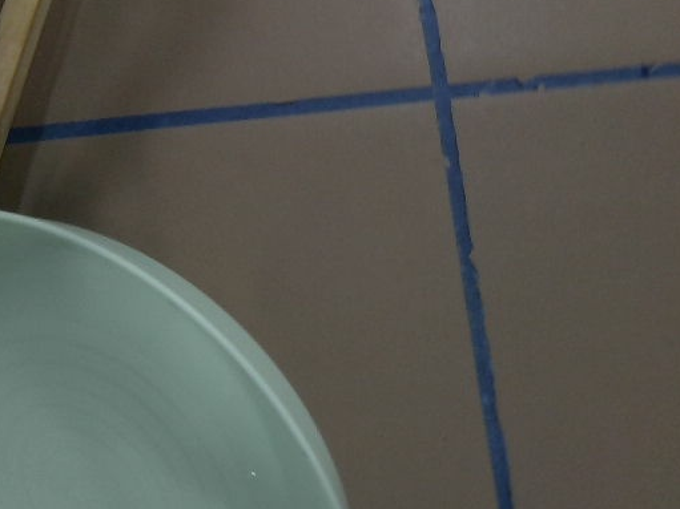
Check if the spot at (329, 122) is closer to camera than the spot at (221, 419).
[A] No
[B] Yes

[A] No

Please report the distance between the lens and the spot at (425, 144).
[A] 0.383 metres
[B] 0.184 metres

[A] 0.383 metres

What's the camera's distance to the spot at (225, 53)?
[A] 0.186 metres
[B] 0.386 metres
[C] 0.800 metres
[D] 0.090 metres

[B] 0.386 metres

So how far away from us is the spot at (265, 445) in this picture?
[A] 0.102 metres
[B] 0.161 metres
[C] 0.065 metres
[D] 0.255 metres

[B] 0.161 metres

What's the depth to the spot at (530, 374)?
[A] 0.171 metres
[B] 0.367 metres
[C] 0.080 metres

[B] 0.367 metres

Camera-to-spot at (73, 24) range?
[A] 0.567 metres
[B] 0.382 metres

[B] 0.382 metres

Between the spot at (329, 122) and the spot at (73, 24), how far is it?
[A] 0.171 metres
[B] 0.115 metres

[A] 0.171 metres

